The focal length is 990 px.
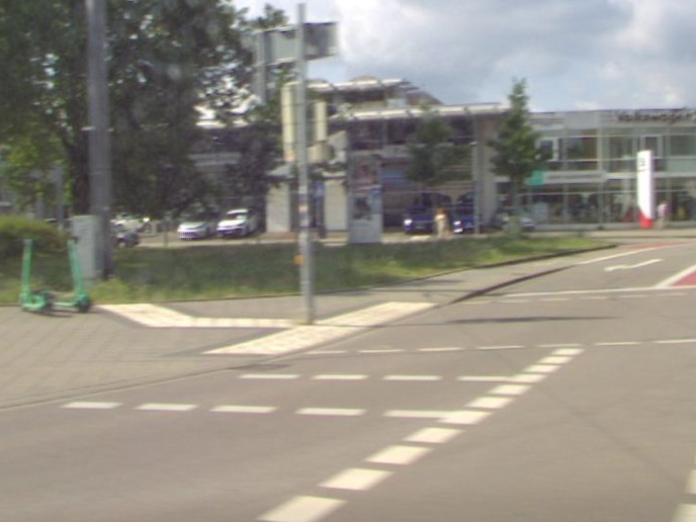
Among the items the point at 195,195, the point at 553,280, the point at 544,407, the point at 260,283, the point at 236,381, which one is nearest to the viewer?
the point at 544,407

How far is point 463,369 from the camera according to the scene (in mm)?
10679

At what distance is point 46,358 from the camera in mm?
11538

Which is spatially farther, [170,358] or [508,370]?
[170,358]

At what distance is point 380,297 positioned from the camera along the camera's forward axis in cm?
1898

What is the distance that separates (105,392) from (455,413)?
347 centimetres

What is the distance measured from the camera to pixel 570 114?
6423cm

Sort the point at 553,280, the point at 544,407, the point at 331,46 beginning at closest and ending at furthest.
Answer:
the point at 544,407
the point at 331,46
the point at 553,280

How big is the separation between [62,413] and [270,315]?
7.78 m

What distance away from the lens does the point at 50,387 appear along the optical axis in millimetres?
9677

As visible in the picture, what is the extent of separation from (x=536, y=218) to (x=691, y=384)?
5685cm

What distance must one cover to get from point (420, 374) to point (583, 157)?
57186 millimetres

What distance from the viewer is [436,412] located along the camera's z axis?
823cm

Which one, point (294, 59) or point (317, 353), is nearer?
point (317, 353)

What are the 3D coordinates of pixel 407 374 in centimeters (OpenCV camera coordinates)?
(60, 113, 1044)

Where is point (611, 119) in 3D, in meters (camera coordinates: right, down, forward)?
(16.50, -8.61, 64.37)

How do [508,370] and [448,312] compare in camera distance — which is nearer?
[508,370]

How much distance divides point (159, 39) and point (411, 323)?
87.6ft

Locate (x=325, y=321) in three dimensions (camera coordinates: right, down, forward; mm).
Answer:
(-386, 902, 15539)

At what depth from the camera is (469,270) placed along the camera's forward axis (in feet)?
84.1

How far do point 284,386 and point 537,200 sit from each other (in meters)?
67.1

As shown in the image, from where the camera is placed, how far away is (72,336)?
13.2 meters

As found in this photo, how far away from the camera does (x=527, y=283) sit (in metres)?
23.2
